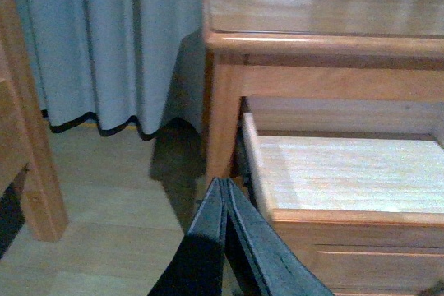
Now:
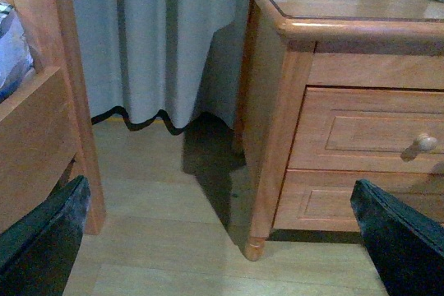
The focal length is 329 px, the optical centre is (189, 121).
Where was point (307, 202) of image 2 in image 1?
hidden
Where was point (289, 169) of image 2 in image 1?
hidden
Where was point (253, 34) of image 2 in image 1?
hidden
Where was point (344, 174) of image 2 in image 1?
hidden
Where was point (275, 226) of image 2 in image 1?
hidden
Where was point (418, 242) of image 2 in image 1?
on the gripper
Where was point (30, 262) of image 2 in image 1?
on the gripper
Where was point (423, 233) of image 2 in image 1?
on the gripper
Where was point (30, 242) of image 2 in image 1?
on the gripper
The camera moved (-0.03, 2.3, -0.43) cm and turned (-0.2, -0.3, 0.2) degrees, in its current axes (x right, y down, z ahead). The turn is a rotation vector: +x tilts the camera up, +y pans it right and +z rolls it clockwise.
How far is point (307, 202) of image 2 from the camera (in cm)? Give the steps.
Same point in image 1: hidden, so can't triangulate
Depth by eye ≈ 55.4 cm
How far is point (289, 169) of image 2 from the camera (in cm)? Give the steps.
Same point in image 1: hidden, so can't triangulate
Depth by eye ≈ 51.2 cm
